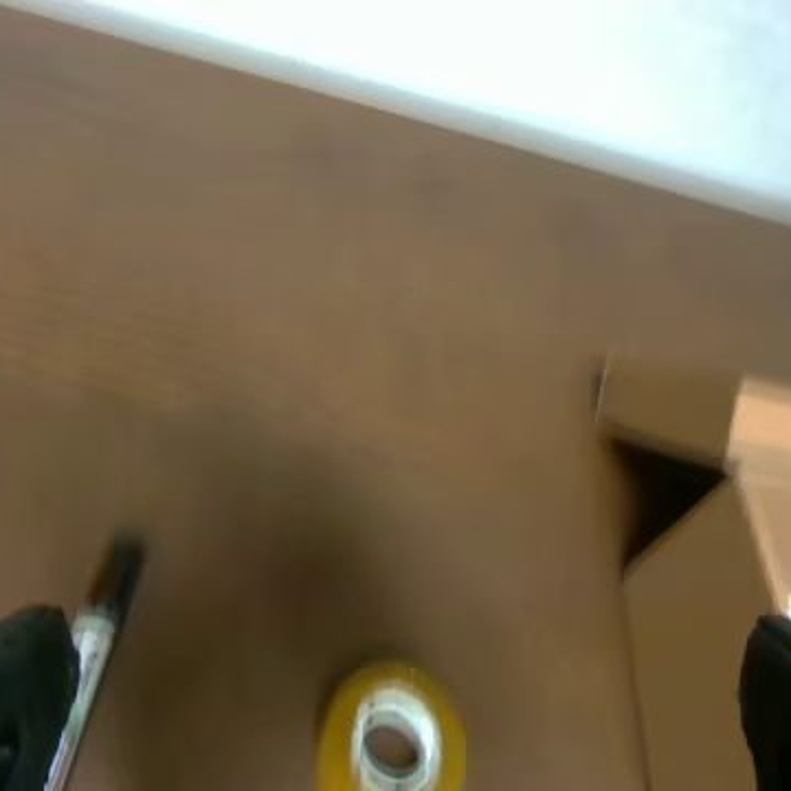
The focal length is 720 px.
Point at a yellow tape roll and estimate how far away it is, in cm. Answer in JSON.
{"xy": [392, 728], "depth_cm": 27.9}
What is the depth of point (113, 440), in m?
0.329
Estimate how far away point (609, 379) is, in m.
0.406
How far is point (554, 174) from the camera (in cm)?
55.7
